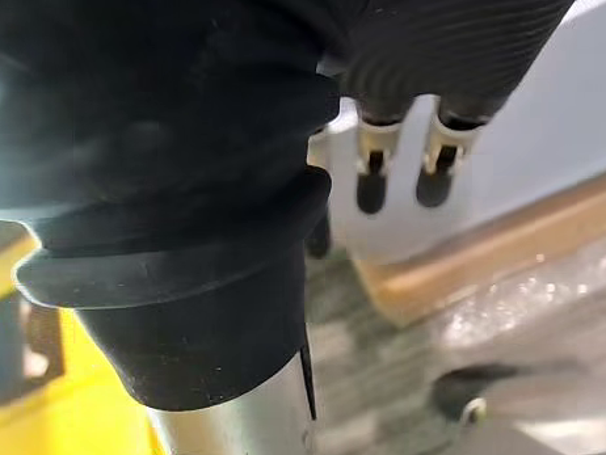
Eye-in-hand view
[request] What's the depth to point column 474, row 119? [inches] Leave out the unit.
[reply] 4.9
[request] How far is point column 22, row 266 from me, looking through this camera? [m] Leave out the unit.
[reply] 0.068
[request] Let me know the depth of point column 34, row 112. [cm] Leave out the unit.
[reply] 5.1
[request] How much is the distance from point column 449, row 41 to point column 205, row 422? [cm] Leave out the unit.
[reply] 9.4
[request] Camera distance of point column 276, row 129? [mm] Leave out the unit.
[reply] 64
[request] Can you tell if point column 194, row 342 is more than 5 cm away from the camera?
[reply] yep
